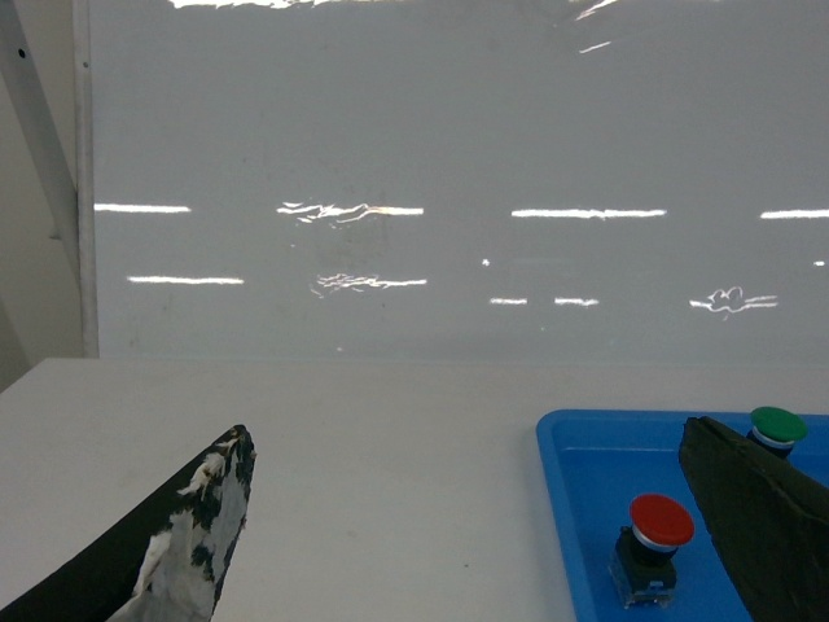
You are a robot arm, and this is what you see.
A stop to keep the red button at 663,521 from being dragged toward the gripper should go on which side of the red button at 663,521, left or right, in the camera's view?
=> left
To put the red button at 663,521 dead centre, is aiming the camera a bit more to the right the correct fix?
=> yes
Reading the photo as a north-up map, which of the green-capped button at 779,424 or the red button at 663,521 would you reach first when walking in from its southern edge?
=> the red button
